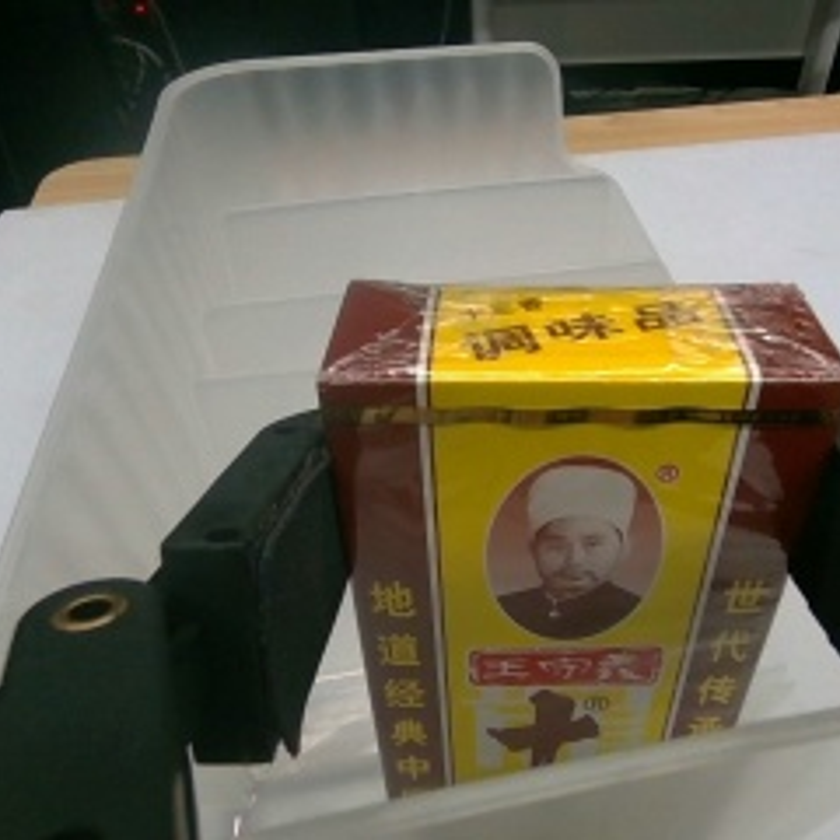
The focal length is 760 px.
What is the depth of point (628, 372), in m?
0.078
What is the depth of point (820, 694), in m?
0.188
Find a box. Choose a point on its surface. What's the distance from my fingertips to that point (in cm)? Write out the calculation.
Where the fingertips would meet: at (562, 470), depth ≈ 11.4 cm
Box: at (582, 428), depth ≈ 8.0 cm
Forward = object depth − fingertip depth = 8.0 − 11.4 = -3.4 cm
Right of the fingertips ≈ -0.1 cm
Down from the fingertips ≈ -0.7 cm
Distance = √(forward² + right² + down²) = √((-3.4)² + (-0.1)² + (-0.7)²) = 3.5 cm
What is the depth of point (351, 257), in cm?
24.7
